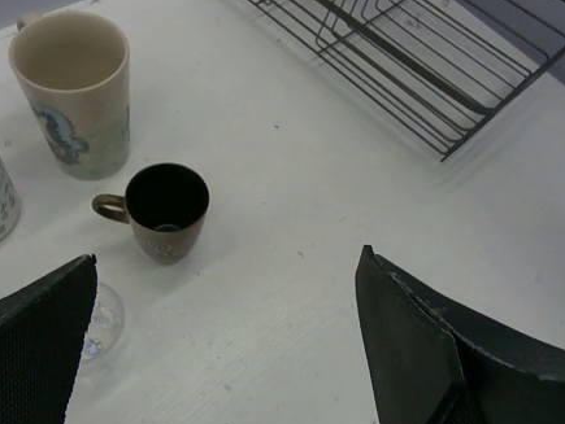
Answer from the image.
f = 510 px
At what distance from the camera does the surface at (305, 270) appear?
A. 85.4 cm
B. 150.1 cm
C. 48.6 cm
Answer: C
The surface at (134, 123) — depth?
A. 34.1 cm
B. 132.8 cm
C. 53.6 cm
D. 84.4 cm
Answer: C
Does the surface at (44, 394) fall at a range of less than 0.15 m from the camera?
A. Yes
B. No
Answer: A
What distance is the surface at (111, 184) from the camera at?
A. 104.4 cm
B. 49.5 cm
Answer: B
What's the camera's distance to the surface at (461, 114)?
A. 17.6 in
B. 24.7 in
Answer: B
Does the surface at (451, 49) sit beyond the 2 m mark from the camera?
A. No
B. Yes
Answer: A
